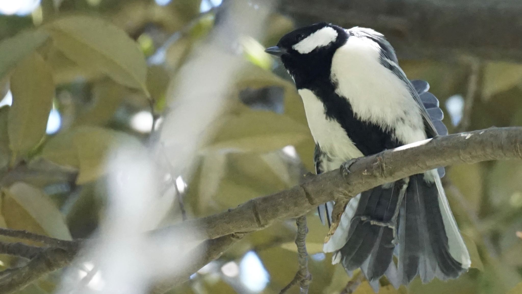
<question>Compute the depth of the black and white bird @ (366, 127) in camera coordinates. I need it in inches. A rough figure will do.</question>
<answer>17 in</answer>
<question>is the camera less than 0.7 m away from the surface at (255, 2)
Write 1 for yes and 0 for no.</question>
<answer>1</answer>
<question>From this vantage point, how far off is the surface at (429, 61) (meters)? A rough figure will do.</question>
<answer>0.55 m</answer>
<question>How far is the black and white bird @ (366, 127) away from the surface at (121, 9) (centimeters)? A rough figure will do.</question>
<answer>19 cm</answer>
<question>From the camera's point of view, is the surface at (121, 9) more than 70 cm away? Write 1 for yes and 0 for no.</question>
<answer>0</answer>
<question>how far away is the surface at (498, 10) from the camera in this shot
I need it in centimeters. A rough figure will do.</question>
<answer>52 cm</answer>
